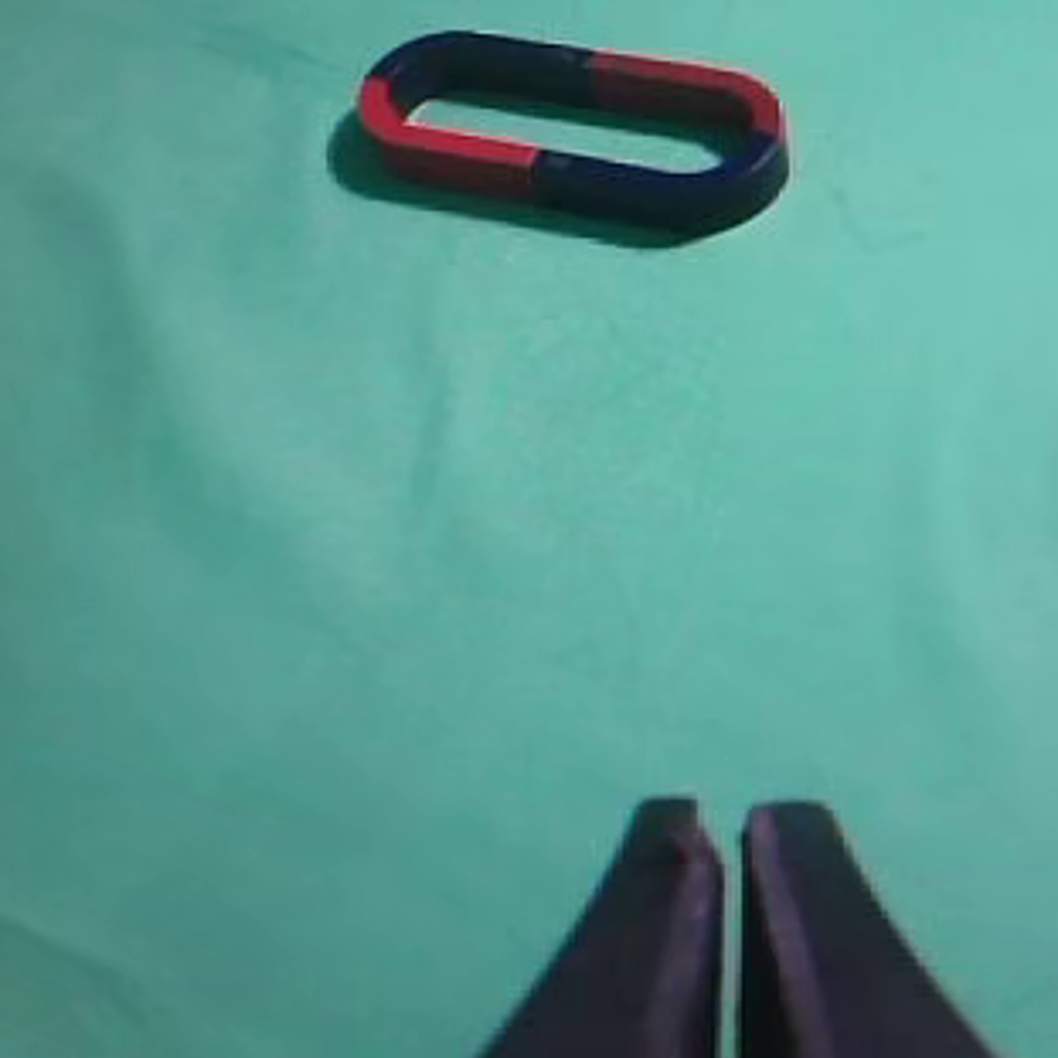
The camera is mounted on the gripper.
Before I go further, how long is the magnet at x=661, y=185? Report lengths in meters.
0.149 meters

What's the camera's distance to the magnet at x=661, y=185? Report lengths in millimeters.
545 millimeters

